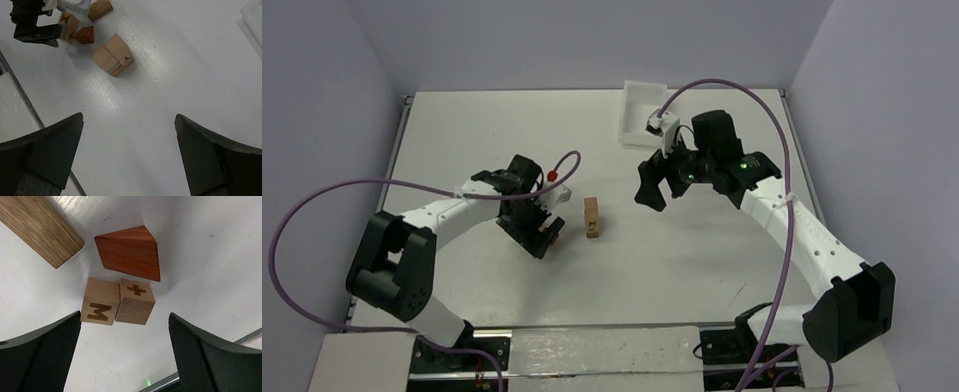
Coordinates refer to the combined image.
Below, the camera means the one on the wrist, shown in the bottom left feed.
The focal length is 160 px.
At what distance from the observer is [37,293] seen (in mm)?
155

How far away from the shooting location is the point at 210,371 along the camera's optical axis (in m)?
0.067

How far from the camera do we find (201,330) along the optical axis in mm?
96

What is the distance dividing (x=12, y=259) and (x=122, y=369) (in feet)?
0.676

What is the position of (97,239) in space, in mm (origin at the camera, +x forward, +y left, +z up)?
(128, 26, 45)

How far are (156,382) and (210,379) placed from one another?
0.810 feet

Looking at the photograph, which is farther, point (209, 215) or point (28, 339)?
point (209, 215)

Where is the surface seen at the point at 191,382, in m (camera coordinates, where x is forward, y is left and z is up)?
(0.089, -0.034, -0.049)

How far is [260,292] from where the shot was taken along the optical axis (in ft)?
0.589

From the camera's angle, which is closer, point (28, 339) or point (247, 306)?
point (28, 339)

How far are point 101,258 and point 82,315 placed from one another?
0.052 meters

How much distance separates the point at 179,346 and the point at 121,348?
12.1 cm

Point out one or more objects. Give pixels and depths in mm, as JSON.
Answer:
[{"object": "reddish-brown wedge block", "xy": [130, 253], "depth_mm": 112}, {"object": "oak bar", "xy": [39, 227], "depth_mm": 108}]

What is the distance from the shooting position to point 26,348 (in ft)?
0.245

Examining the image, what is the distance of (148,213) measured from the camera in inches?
4.81

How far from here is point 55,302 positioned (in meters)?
0.163

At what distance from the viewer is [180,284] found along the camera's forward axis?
0.538 feet

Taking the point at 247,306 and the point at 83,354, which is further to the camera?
the point at 83,354
